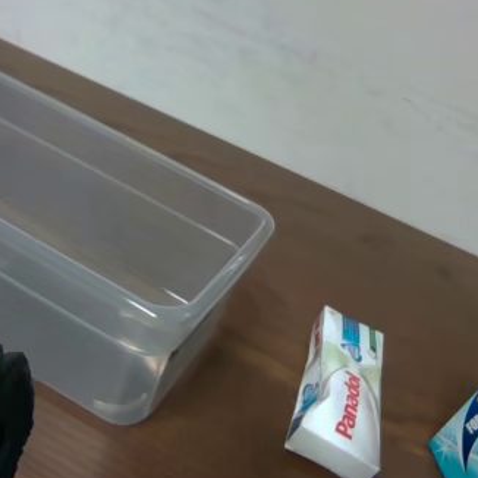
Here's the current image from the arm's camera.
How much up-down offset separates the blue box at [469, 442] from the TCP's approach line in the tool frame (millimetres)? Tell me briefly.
170 millimetres down in the tool frame.
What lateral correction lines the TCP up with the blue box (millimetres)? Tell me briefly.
Approximately 123 millimetres right.
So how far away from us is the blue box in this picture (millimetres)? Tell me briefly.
Estimated at 287 millimetres.
